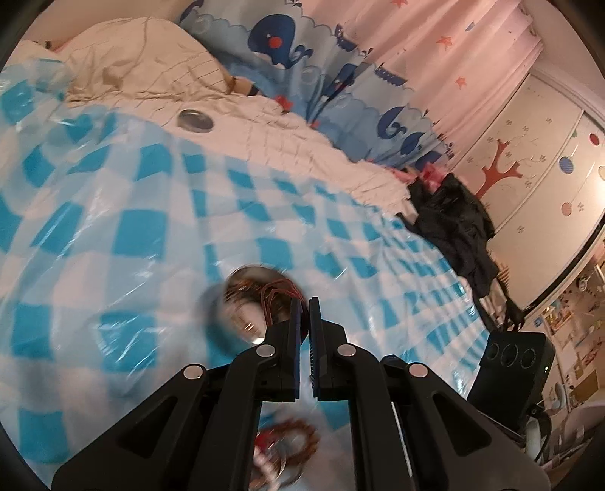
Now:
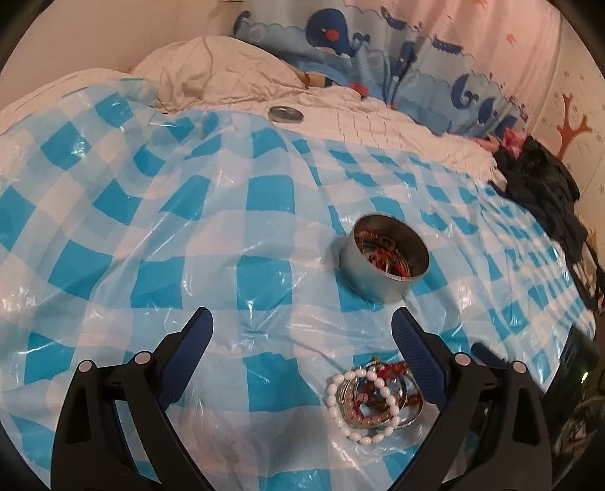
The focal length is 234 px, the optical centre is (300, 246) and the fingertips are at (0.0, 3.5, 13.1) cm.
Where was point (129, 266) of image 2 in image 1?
[7, 307]
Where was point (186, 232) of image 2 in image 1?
[54, 273]
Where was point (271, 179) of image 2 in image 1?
[144, 216]
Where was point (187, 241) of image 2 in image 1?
[55, 286]
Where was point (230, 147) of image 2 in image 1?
[112, 165]
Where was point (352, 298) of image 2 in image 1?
[224, 358]
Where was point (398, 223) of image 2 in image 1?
[279, 276]
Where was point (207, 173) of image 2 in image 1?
[81, 199]
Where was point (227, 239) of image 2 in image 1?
[90, 290]
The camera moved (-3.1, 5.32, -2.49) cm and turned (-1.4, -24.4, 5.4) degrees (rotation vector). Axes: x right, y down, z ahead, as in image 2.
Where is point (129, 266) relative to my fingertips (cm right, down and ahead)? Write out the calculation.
In image 1: (7, 307)
Lens distortion: too large to triangulate
Estimated depth: about 18.4 cm
Right of the camera: about -16.8 cm
Down from the camera: about 1.9 cm
From the fingertips = (right, down, depth) - fingertips = (-16.8, 1.9, 18.4) - (0.0, 3.5, 13.1) = (-16.8, -1.6, 5.3) cm
Between the fingers? no
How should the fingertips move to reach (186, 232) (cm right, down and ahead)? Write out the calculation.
In image 1: (54, 273)
Lens distortion: too large to triangulate
Estimated depth: about 22.0 cm
Right of the camera: about -11.7 cm
Down from the camera: about -1.4 cm
From the fingertips = (right, down, depth) - fingertips = (-11.7, -1.4, 22.0) - (0.0, 3.5, 13.1) = (-11.7, -4.9, 8.9) cm
Between the fingers? no
